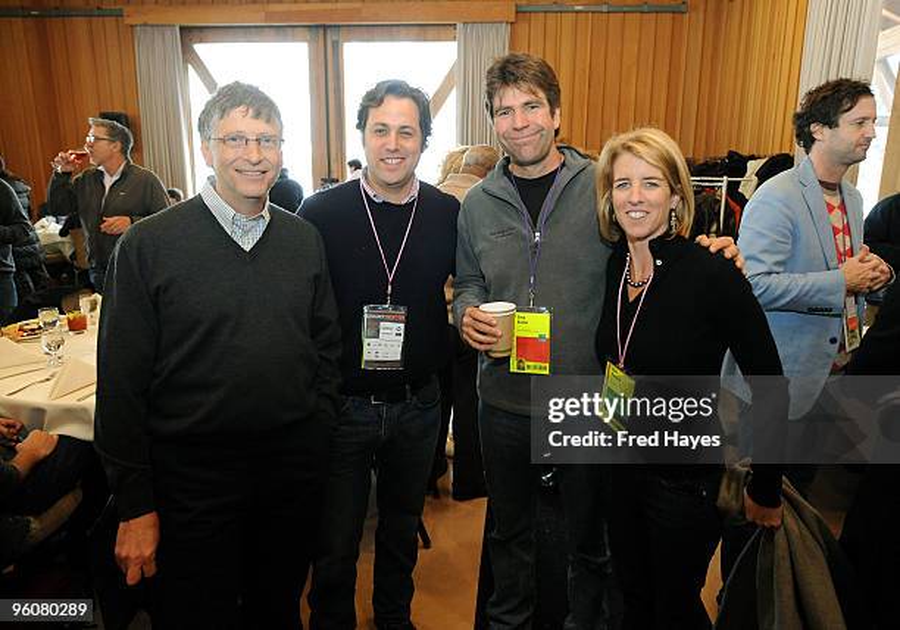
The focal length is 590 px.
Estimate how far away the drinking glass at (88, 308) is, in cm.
304.9
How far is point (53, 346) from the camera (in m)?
2.36
